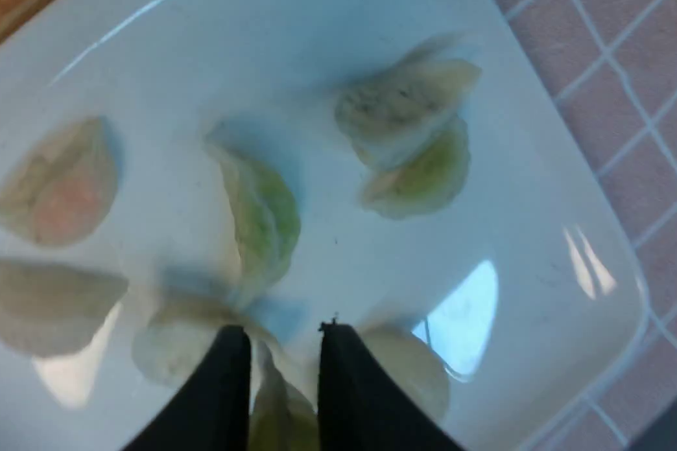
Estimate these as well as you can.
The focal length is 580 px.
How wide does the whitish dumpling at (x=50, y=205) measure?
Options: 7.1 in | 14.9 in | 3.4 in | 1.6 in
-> 1.6 in
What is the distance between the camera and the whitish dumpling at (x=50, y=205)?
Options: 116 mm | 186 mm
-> 186 mm
